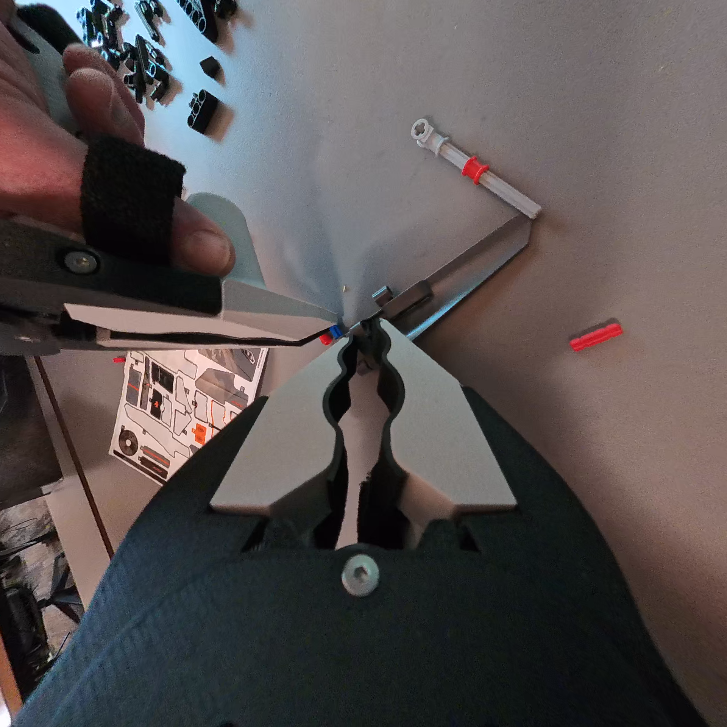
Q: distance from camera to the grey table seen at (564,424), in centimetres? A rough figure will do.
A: Its depth is about 12 centimetres.
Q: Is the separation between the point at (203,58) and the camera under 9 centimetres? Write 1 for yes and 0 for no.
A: 0
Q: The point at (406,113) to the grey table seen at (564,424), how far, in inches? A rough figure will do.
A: The distance is about 6 inches.
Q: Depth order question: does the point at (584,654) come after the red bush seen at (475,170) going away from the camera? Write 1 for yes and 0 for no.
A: 0
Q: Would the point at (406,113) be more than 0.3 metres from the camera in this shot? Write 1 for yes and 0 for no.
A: 0
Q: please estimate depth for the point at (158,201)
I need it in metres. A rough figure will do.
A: The point at (158,201) sits about 0.09 metres away.
